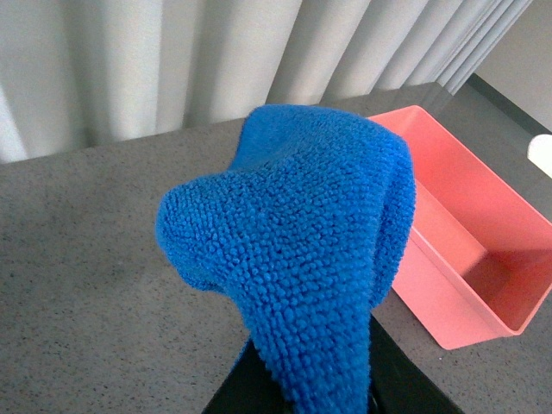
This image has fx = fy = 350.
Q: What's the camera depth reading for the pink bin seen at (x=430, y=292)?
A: ~41.3 cm
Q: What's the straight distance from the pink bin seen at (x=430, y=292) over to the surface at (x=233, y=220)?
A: ~40.0 cm
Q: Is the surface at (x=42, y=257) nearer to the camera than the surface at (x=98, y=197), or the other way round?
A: The surface at (x=42, y=257)
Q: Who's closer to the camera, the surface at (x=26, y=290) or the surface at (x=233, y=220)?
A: The surface at (x=233, y=220)
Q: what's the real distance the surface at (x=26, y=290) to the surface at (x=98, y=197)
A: ~13.0 cm
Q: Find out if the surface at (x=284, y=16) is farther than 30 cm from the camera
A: Yes
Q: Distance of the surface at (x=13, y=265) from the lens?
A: ~33.8 cm
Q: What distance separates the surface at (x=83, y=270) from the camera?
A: ~35.6 cm
